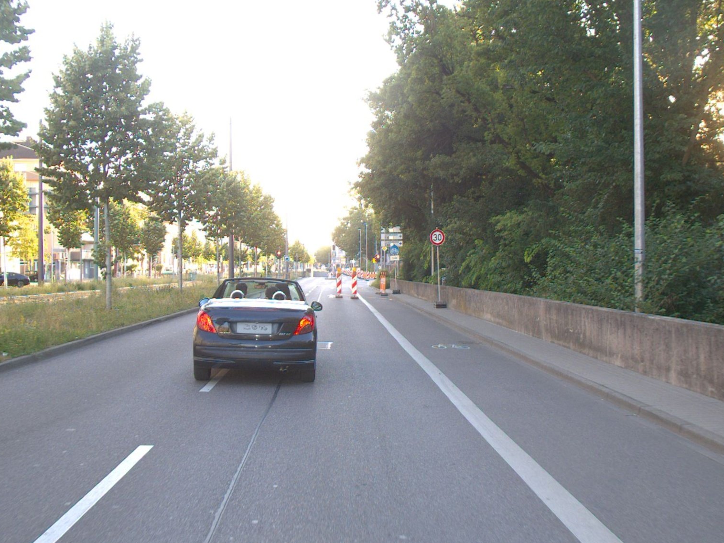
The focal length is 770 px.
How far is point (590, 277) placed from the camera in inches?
610

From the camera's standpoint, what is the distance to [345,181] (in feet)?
156

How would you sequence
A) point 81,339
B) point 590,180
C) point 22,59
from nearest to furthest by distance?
point 22,59
point 81,339
point 590,180

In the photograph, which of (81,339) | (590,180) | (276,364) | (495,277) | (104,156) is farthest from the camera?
(495,277)

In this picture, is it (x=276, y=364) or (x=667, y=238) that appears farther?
(x=667, y=238)

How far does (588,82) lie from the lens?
1500 centimetres

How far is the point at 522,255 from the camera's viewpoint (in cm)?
2178

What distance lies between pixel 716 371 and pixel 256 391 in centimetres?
548

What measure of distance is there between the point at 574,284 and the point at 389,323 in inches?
279

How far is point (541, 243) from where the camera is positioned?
18317 mm

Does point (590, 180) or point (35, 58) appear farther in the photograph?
point (590, 180)

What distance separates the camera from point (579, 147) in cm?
1566

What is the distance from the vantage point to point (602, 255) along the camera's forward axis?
14720 millimetres

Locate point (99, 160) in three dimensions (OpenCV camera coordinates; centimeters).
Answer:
(-680, -272, 1989)

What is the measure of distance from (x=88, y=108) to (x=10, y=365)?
11038 mm

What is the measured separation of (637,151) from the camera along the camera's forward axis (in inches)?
592

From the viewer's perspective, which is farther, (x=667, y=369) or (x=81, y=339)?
(x=81, y=339)

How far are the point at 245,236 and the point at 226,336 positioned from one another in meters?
41.6

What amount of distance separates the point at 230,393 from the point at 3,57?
5670mm

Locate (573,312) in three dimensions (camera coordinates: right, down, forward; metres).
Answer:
(3.89, 0.72, 14.24)

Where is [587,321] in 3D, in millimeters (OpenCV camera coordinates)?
(3912, 833, 13457)

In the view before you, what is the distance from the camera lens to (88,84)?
20.1 m

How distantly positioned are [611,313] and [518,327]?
625 cm
